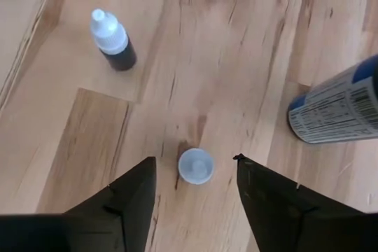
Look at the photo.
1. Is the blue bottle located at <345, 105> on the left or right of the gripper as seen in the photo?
right
